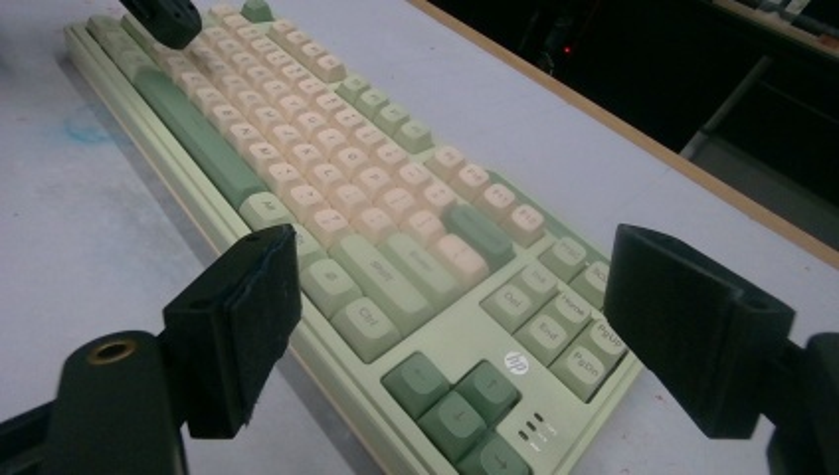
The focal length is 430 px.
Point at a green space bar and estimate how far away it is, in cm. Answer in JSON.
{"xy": [228, 173], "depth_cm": 20.0}
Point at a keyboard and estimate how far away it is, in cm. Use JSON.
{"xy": [458, 349], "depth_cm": 17.0}
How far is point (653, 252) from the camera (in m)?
0.084
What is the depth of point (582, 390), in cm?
16.7
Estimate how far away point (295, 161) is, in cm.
22.0
